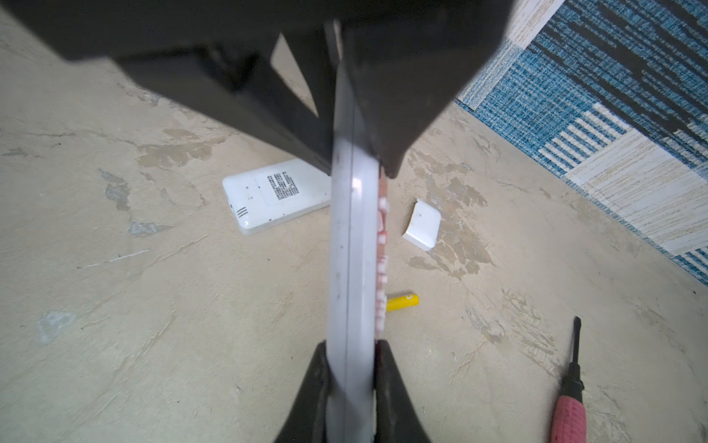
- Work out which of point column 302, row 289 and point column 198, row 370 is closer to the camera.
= point column 198, row 370
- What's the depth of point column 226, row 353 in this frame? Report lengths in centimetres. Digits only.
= 17.4
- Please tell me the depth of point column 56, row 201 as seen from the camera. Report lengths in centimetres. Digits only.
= 18.2
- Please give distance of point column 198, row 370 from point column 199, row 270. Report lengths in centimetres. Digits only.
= 6.5
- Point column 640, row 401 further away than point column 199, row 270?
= yes
